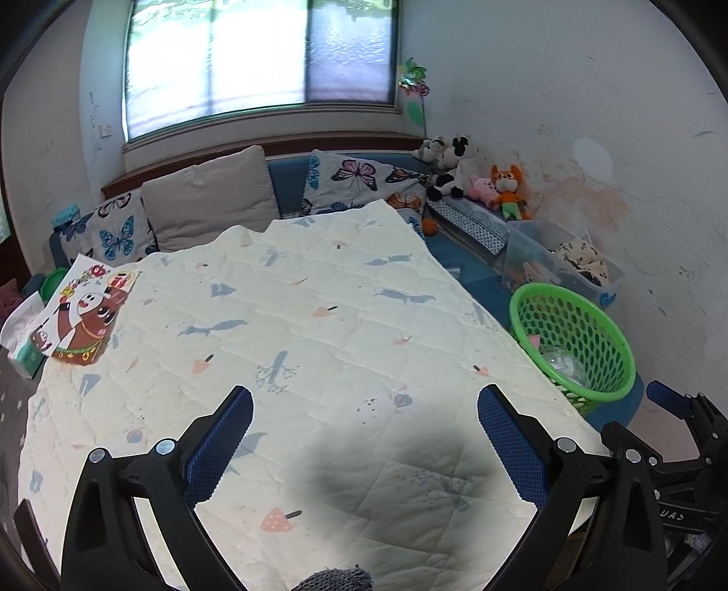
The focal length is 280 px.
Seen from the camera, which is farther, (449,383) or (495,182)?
(495,182)

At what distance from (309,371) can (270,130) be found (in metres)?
1.846

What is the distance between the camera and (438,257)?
3.720 feet

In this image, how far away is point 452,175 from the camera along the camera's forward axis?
1.255 m

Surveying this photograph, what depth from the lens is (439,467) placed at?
222 millimetres

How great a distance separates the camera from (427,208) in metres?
1.385

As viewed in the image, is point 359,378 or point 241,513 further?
point 359,378

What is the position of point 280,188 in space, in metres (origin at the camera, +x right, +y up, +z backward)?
(-0.382, 0.555, -1.166)

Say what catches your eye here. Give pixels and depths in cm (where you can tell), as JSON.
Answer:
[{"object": "quilted cream cloth", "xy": [291, 328], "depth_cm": 35.8}, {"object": "tissue pack", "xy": [21, 337]}, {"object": "colourful cartoon sheet", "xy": [89, 314]}, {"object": "clear storage bin", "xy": [564, 259]}]

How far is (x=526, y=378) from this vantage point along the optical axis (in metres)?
0.300

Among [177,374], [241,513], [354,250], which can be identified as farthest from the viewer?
[354,250]

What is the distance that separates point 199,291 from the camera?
411 mm

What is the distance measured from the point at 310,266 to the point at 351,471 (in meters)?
0.344

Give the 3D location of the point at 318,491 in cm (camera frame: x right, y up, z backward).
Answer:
(-3.9, -15.6, -20.3)

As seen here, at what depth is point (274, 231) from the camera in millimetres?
567

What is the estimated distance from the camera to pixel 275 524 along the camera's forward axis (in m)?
0.174

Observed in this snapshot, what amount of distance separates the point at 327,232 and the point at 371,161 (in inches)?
32.72

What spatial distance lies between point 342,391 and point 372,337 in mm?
88
